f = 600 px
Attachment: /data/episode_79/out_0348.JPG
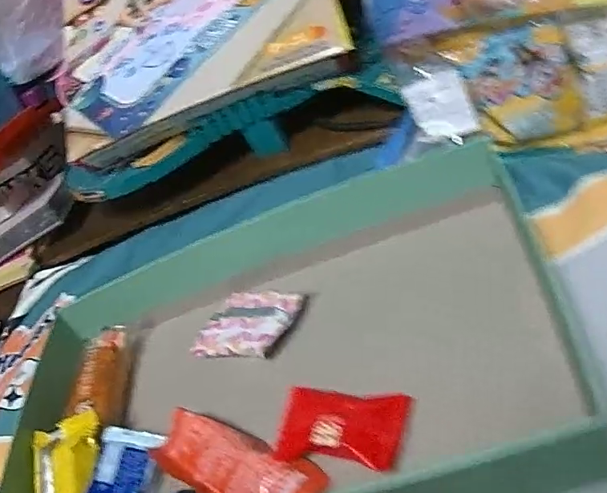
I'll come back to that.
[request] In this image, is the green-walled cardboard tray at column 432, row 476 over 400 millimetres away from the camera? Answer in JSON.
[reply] {"answer": false}
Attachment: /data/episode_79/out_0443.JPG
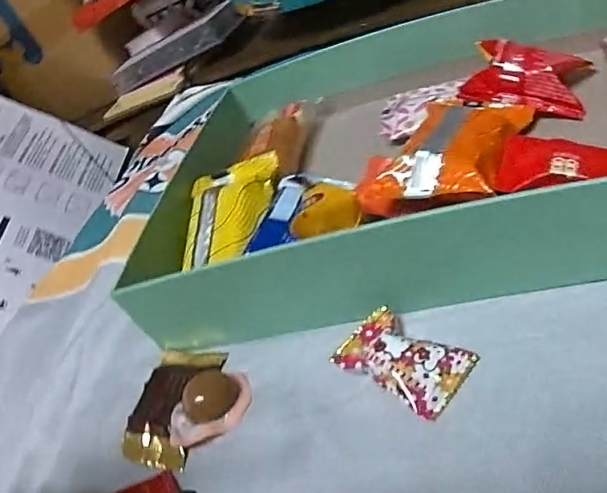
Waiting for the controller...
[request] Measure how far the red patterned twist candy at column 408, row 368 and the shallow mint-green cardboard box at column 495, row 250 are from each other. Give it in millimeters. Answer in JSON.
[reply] {"answer_mm": 65}
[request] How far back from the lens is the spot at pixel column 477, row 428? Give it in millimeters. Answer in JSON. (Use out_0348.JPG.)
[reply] {"answer_mm": 292}
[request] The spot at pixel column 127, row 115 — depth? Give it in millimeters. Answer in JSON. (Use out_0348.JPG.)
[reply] {"answer_mm": 592}
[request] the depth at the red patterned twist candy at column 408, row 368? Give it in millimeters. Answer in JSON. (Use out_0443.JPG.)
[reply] {"answer_mm": 256}
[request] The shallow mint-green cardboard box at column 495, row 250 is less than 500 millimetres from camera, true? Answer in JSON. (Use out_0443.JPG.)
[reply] {"answer": true}
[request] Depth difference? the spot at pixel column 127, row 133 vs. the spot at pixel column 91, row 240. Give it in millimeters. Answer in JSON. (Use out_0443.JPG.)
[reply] {"answer_mm": 289}
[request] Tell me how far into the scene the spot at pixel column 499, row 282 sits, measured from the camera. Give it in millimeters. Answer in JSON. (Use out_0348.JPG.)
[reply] {"answer_mm": 362}
